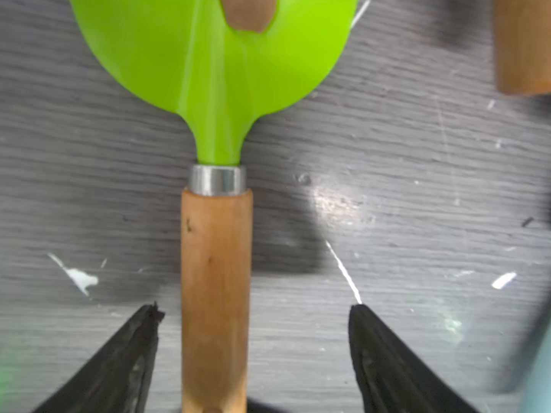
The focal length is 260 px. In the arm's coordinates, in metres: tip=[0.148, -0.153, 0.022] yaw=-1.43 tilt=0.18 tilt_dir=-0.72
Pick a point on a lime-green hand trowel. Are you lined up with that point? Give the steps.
Lime-green hand trowel: pixel (212, 72)
Going straight down, the gripper lands at: (248, 321)
Offset right in the image ≈ -0.010 m
Offset up in the image ≈ 0.081 m
Image right, in the arm's axes = (cos(yaw), sin(yaw)) = (cos(-1.43), sin(-1.43)) = (0.140, -0.990)
Image up, in the arm's axes = (-sin(yaw), cos(yaw)) = (0.990, 0.140)
Move = offset right · image right + offset up · image up = -0.010 · (0.140, -0.990) + 0.081 · (0.990, 0.140) = (0.079, 0.021) m
Target = tip + move = (0.148, -0.153) + (0.079, 0.021) = (0.227, -0.132) m
Distance to move = √(0.079² + 0.021²) = 0.082 m
Lined up (within 0.02 m)? 0.082 ≥ 0.02, so no
